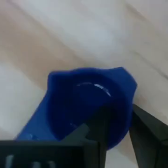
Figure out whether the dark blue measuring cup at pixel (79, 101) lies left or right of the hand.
Aligning the TCP with the dark blue measuring cup at pixel (79, 101) requires a shift to the left.
